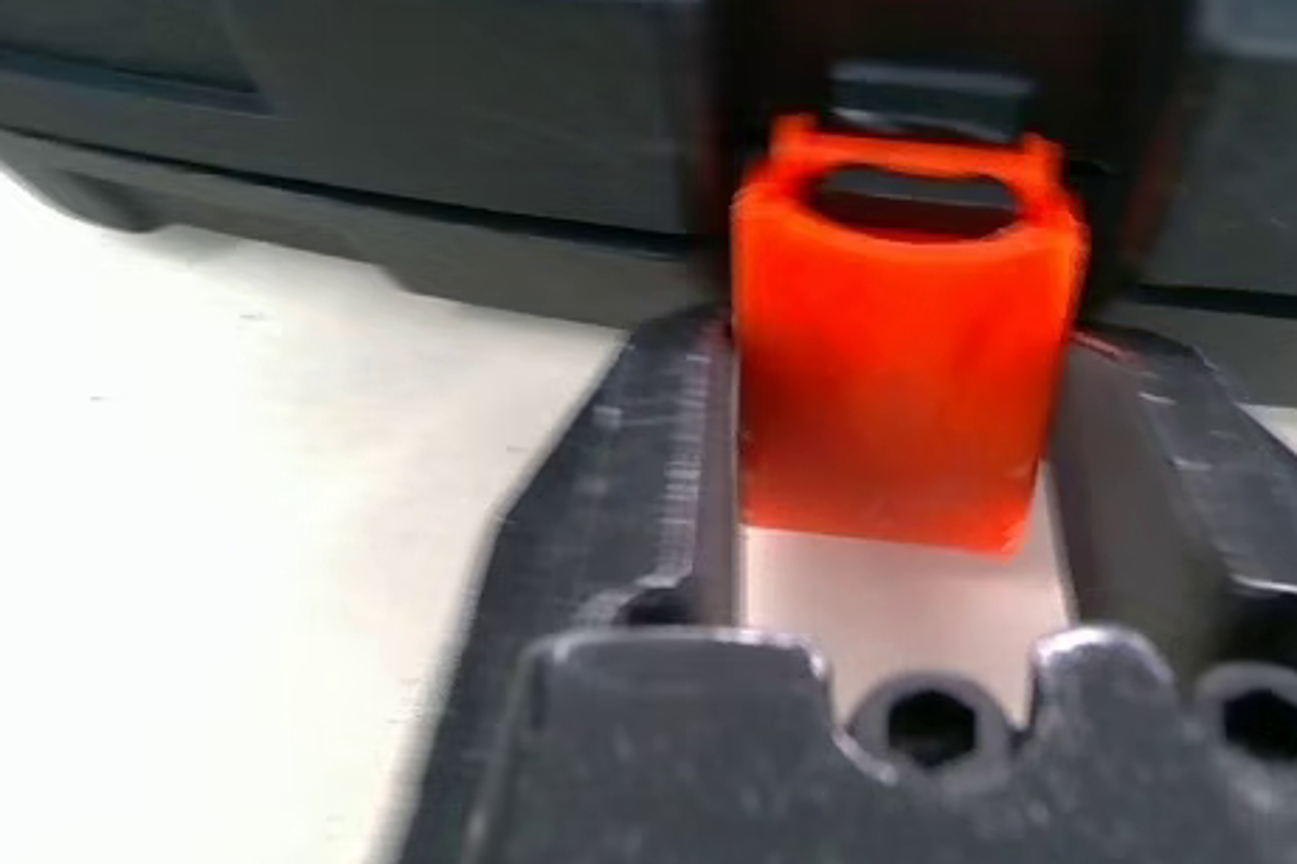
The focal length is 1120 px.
The orange latch measures 2.7 cm across.
The distance between the camera and the orange latch comes out to 8.6 cm.
